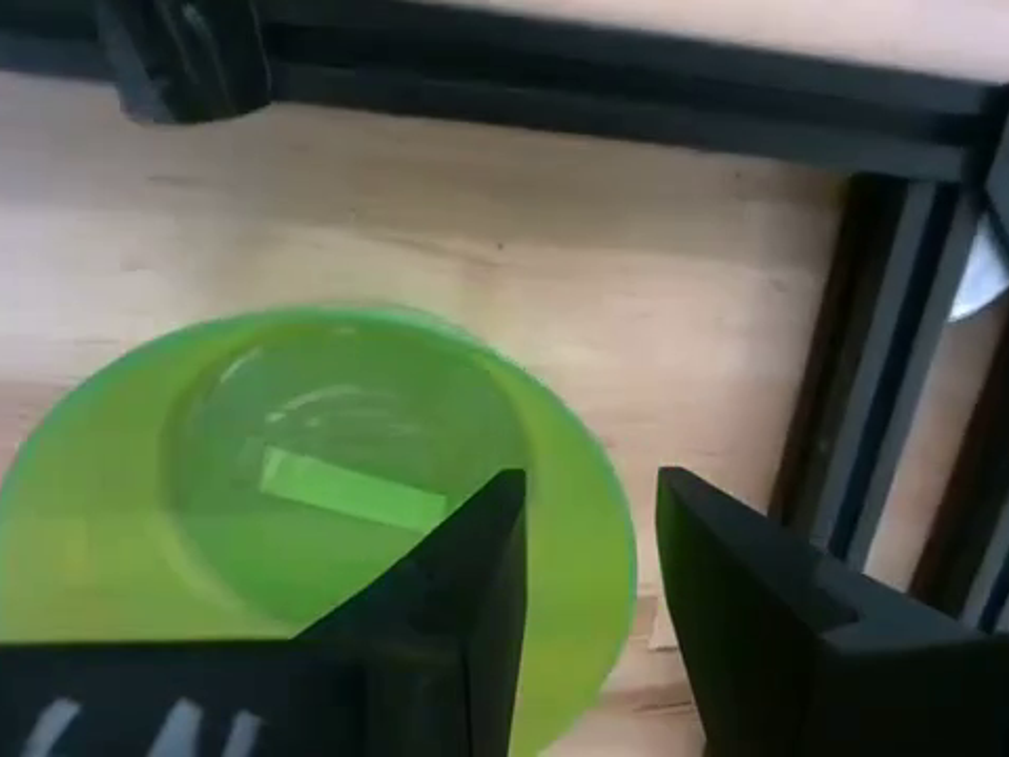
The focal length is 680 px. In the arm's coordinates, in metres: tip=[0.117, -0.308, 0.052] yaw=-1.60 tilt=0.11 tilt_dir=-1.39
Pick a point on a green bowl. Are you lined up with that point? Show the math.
Green bowl: pixel (259, 455)
Spot straight below the gripper: (549, 366)
Offset right in the image ≈ -0.072 m
Offset up in the image ≈ -0.018 m
Image right, in the arm's axes = (cos(yaw), sin(yaw)) = (cos(-1.60), sin(-1.60)) = (-0.029, -1.000)
Image up, in the arm's axes = (-sin(yaw), cos(yaw)) = (1.000, -0.029)
Move = offset right × image right + offset up × image up = -0.072 × (-0.029, -1.000) + (-0.018) × (1.000, -0.029) = (-0.016, 0.073) m
New position = tip + move = (0.117, -0.308) + (-0.016, 0.073) = (0.101, -0.235) m
Distance to move = √((-0.016)² + 0.073²) = 0.075 m
Lined up (within 0.02 m)? 0.075 ≥ 0.02, so no
